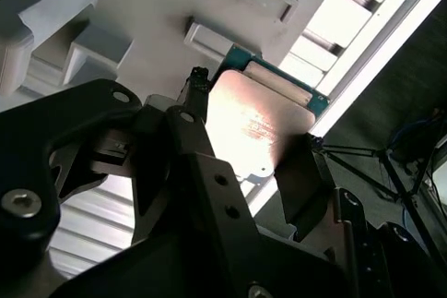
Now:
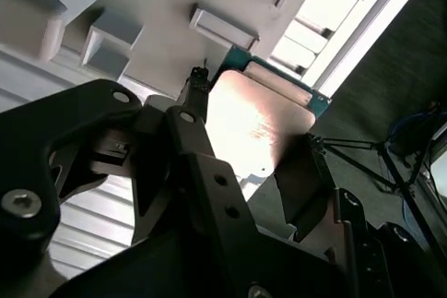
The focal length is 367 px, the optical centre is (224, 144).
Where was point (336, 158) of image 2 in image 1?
[337, 165]
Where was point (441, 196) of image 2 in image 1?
[443, 204]
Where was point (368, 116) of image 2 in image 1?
[369, 123]
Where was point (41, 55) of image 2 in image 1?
[1, 90]
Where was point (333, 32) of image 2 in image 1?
[343, 49]
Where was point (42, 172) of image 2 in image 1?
on the gripper
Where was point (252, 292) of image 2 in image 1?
on the gripper
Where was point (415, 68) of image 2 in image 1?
[418, 74]
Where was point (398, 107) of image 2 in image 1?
[400, 113]
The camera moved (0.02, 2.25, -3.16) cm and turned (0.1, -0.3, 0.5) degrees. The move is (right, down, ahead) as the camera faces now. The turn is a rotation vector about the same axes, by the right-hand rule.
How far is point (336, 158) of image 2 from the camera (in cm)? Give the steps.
In image 1: (337, 165)
Lens distortion: small
Without the rotation = (337, 165) rotated by (-0.1, 0.3, -0.5) degrees = (339, 165)
Shift in y = 165 - 158 = 7 px, too small to triangulate
Depth by eye ≈ 146.5 cm
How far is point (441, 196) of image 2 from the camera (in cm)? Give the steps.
In image 1: (443, 204)
Lens distortion: small
Without the rotation = (443, 204) rotated by (-0.1, 0.3, -0.5) degrees = (446, 203)
Shift in y = 203 - 196 = 7 px, too small to triangulate
Depth by eye ≈ 138.2 cm
